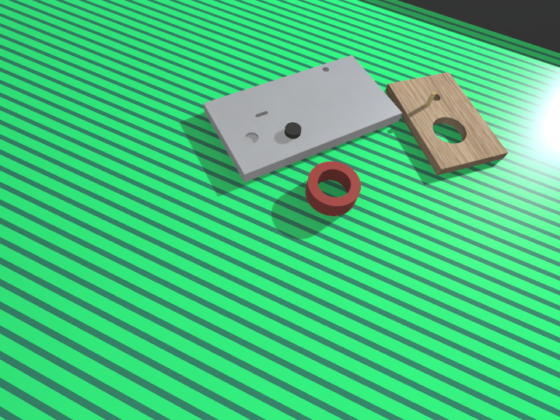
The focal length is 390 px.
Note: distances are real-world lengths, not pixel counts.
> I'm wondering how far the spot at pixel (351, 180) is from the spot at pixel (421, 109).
Approximately 14.0 cm
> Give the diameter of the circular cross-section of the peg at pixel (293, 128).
Approximately 1.7 cm
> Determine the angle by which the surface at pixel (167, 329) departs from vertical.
Approximately 90 degrees
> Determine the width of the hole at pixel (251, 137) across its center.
Approximately 1.4 cm
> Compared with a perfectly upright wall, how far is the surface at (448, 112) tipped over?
Approximately 90 degrees
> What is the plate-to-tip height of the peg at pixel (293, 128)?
Approximately 0.6 cm
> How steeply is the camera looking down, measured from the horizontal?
Approximately 60 degrees
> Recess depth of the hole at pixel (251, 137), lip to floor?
Approximately 0.3 cm
